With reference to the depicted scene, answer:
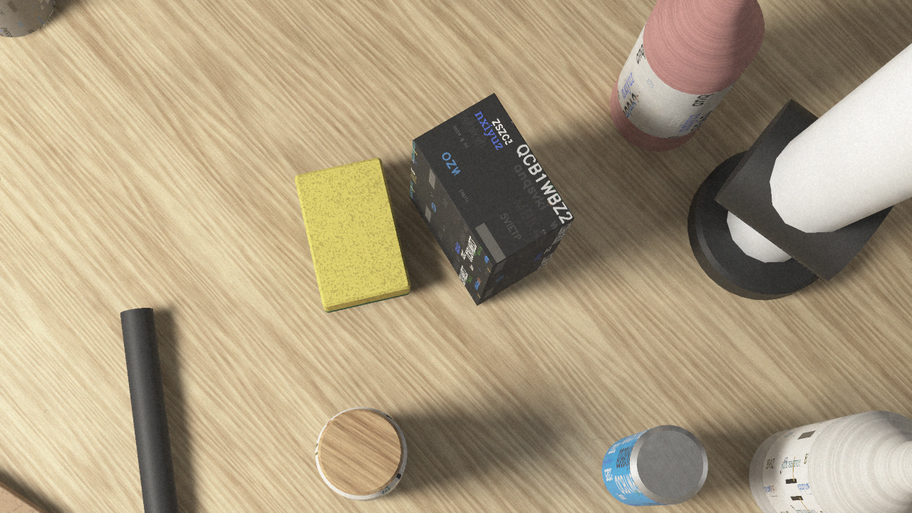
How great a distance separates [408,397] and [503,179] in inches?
8.74

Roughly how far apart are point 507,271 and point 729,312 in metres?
0.208

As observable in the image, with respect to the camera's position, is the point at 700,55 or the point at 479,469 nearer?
the point at 700,55

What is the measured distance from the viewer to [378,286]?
103.3cm

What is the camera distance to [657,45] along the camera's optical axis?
0.917 m

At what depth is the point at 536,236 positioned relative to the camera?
906 millimetres

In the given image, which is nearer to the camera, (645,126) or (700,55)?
(700,55)

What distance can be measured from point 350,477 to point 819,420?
38.2 centimetres

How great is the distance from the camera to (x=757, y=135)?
1103mm

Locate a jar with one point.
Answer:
(361, 454)

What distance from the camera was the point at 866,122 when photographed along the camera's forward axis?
2.240ft

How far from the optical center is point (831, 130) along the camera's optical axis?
756 millimetres

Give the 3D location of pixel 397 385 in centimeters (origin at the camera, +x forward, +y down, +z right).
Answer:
(105.2, 9.9, -4.5)

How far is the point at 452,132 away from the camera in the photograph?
91.6cm

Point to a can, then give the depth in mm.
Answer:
(655, 467), 916 mm

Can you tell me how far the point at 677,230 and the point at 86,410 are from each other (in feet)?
1.568

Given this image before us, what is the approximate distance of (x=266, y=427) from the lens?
1.042 metres

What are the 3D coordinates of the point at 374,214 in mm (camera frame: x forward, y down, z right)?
(1043, -32, -62)

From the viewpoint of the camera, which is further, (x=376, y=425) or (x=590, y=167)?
(x=590, y=167)
